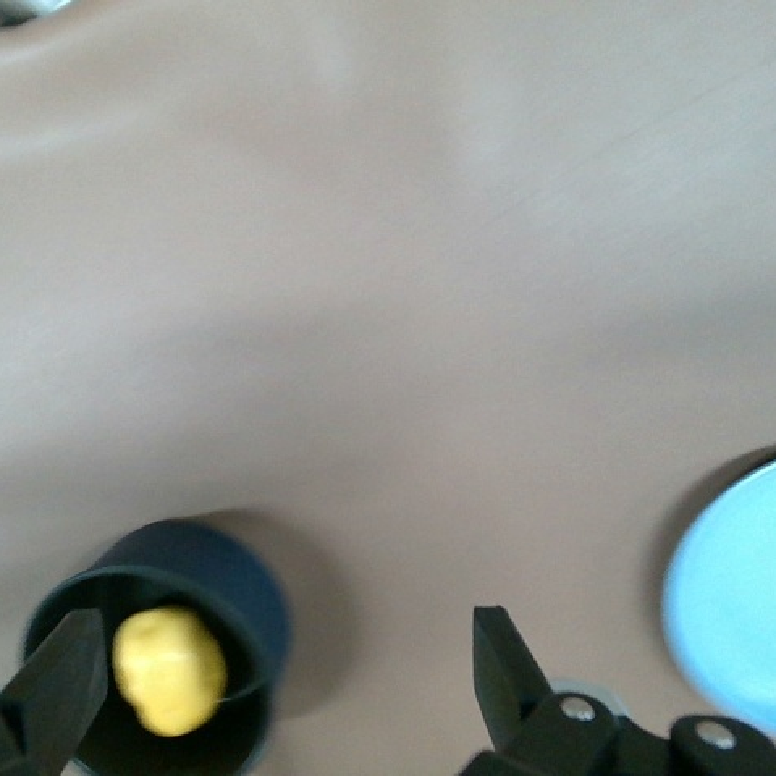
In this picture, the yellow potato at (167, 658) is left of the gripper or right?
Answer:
Left
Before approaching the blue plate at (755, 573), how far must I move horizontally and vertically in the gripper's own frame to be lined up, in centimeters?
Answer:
Right: 28.1 centimeters; down: 8.1 centimeters
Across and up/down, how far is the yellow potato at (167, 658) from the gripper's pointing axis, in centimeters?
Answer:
Left: 9.6 centimeters; down: 14.9 centimeters
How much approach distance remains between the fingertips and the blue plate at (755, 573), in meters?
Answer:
~0.216 meters
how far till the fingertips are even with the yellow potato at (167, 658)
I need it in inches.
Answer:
~9.4 inches
